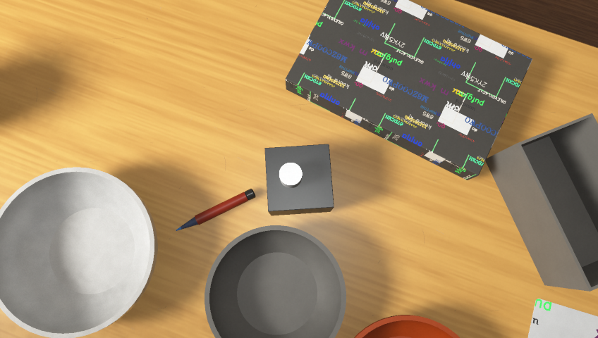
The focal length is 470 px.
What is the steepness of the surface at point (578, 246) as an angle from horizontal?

around 0 deg

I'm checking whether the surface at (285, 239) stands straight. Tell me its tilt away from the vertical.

around 34 deg

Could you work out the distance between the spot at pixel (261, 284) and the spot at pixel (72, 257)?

around 196 mm

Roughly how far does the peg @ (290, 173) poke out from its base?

around 20 mm

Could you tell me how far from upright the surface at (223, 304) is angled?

around 36 deg

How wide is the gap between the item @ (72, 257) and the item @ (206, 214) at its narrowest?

around 24 mm

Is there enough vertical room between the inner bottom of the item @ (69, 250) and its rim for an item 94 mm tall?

no

